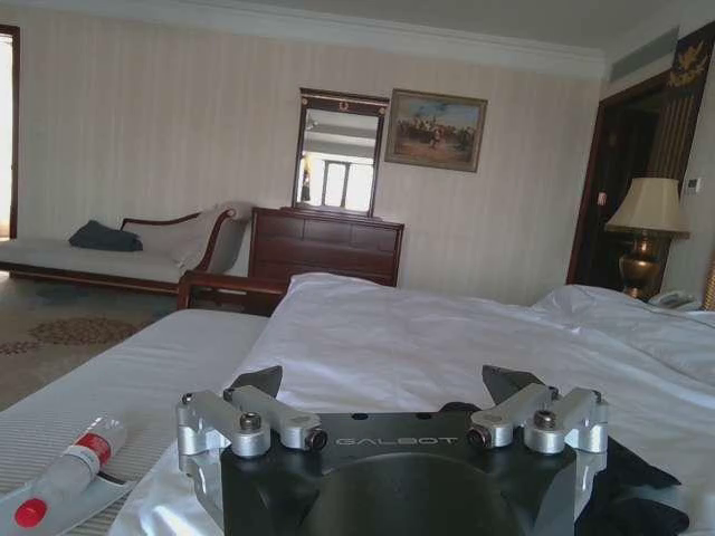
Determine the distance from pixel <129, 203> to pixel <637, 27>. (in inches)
roughly 164.1in
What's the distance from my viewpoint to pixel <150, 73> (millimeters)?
Roughly 3565mm from the viewpoint.
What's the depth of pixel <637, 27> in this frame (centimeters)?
316.0cm or so.
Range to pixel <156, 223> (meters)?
It's about 3.648m away.
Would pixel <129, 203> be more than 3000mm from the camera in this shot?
Yep.
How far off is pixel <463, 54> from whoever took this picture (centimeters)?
Somewhere near 360.1cm.
